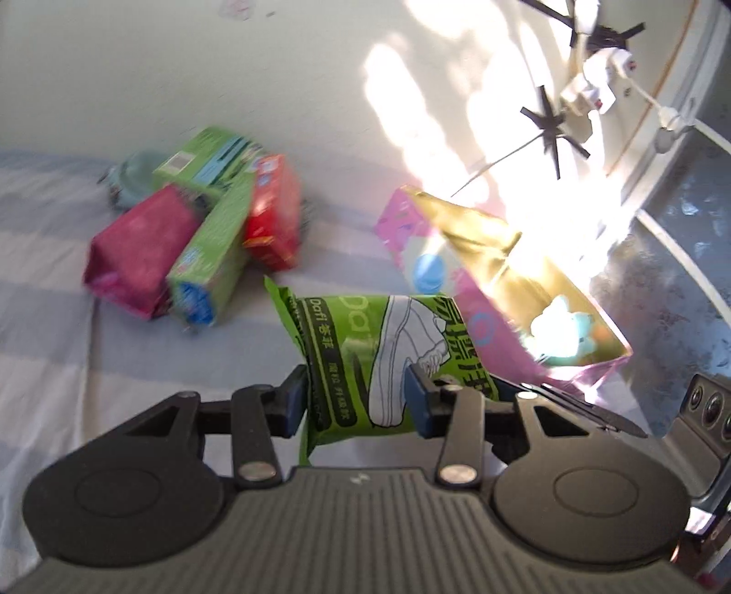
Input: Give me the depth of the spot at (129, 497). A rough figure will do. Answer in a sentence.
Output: The spot at (129, 497) is at a depth of 45mm.
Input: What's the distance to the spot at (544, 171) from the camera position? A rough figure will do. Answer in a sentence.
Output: The distance between the lens and the spot at (544, 171) is 527mm.
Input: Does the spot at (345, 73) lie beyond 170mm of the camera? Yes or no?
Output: Yes
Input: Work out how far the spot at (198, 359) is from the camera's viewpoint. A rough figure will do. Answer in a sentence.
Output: Seen from the camera, the spot at (198, 359) lies at a depth of 199mm.
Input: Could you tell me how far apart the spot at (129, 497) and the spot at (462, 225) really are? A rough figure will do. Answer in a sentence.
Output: Between the spot at (129, 497) and the spot at (462, 225), the distance is 535mm.
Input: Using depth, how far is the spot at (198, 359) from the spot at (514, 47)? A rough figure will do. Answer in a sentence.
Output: A string stretched from the spot at (198, 359) to the spot at (514, 47) would measure 527mm.
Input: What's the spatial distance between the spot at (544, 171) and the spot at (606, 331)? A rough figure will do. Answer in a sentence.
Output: A straight line from the spot at (544, 171) to the spot at (606, 331) would be 305mm long.
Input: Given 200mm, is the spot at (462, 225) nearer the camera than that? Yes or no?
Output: No
